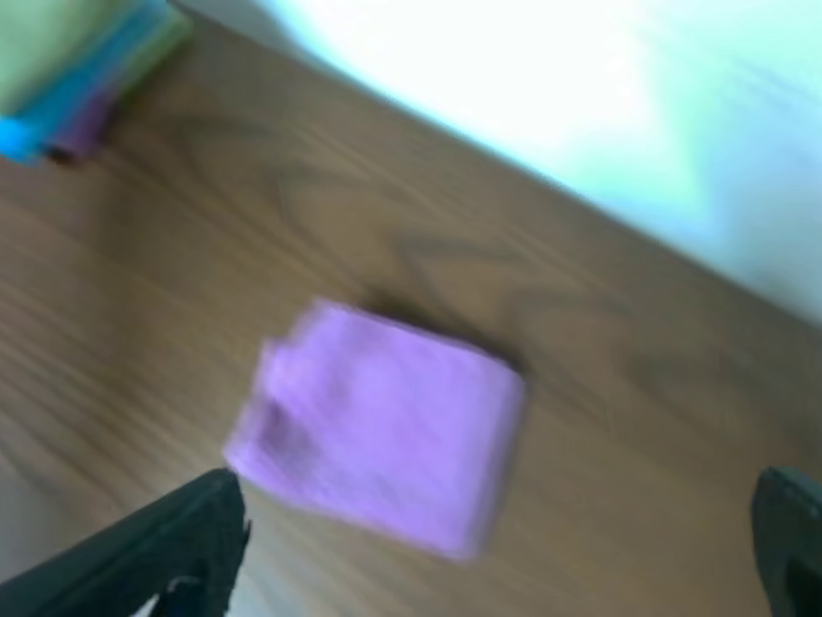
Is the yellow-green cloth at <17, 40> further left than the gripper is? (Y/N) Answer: Y
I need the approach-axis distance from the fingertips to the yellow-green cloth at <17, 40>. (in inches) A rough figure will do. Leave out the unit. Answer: 12
